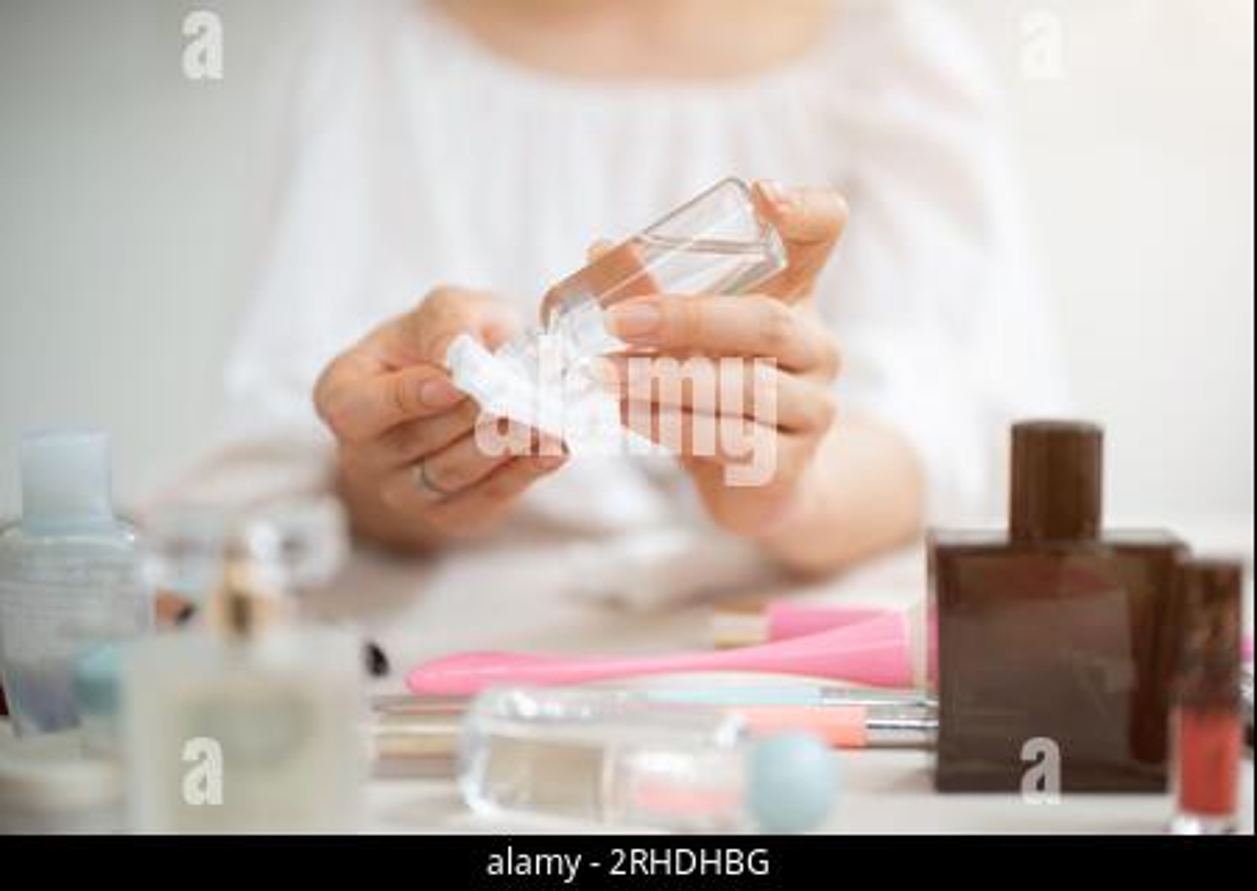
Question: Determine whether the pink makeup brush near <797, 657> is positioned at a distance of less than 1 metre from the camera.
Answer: yes

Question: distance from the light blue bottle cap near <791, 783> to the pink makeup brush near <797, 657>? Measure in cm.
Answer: Estimated: 12.8 centimetres.

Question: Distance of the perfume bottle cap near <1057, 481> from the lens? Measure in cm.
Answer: I'd estimate 70.3 centimetres.

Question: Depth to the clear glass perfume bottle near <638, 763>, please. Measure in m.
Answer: Looks like 0.685 metres.

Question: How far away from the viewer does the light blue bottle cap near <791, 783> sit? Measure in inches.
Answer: Somewhere near 26.7 inches.

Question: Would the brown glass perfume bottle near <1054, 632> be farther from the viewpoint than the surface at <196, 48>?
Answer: no

